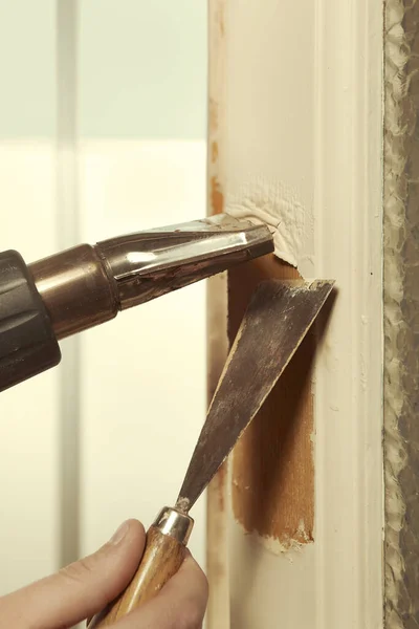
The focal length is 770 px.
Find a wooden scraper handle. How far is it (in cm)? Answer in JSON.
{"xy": [151, 565], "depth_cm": 33.3}
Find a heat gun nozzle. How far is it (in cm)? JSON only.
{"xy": [140, 268], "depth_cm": 33.0}
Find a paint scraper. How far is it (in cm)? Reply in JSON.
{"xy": [224, 421], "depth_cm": 34.7}
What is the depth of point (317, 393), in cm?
34.4
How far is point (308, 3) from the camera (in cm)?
33.8
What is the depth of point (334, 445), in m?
0.338
